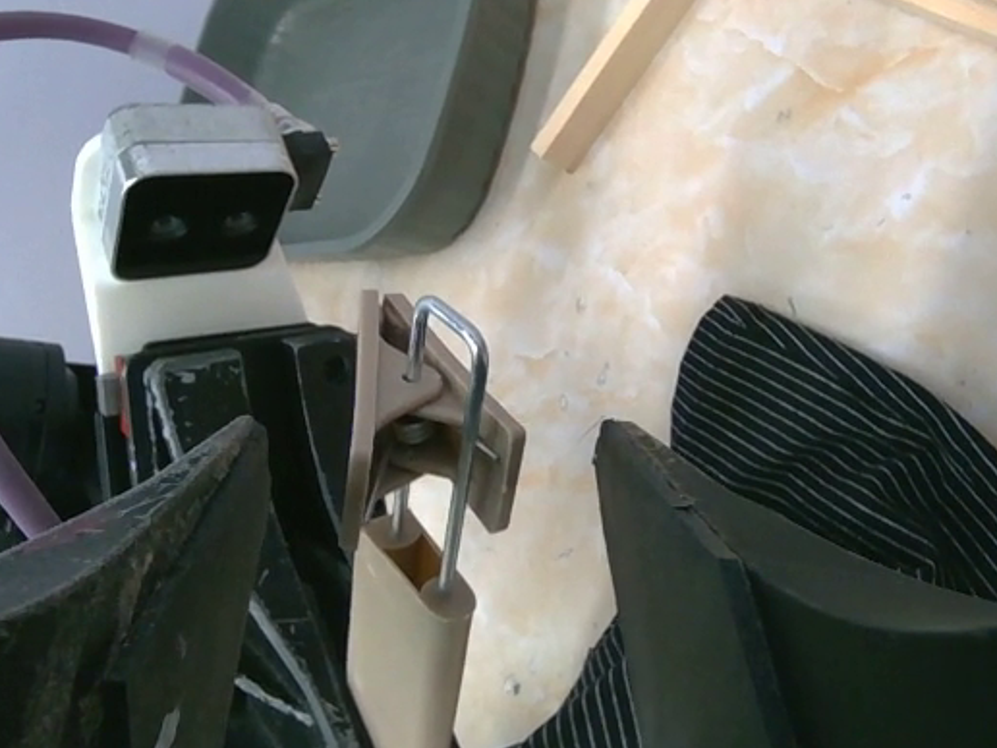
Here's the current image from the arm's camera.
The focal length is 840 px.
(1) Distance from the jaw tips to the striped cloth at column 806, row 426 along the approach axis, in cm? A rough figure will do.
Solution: 8
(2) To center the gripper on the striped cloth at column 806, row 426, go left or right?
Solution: right
